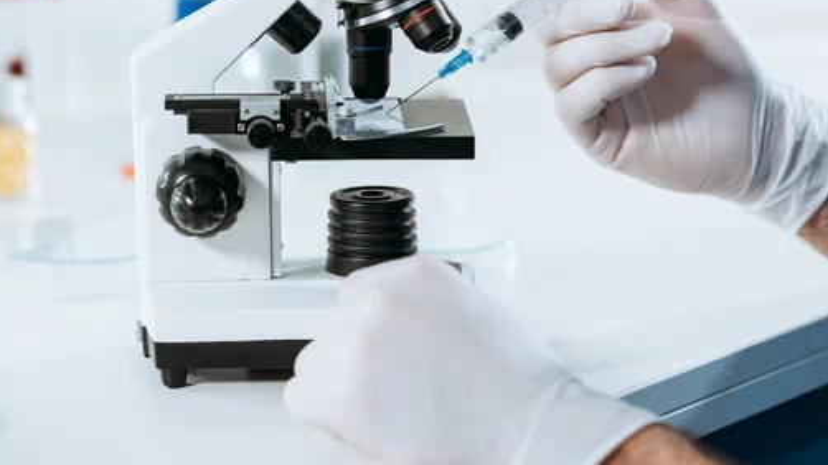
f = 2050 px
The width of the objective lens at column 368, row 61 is 0.7 inches.
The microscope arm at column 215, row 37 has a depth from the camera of 35.5 inches.
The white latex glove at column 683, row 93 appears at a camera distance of 41.2 inches.
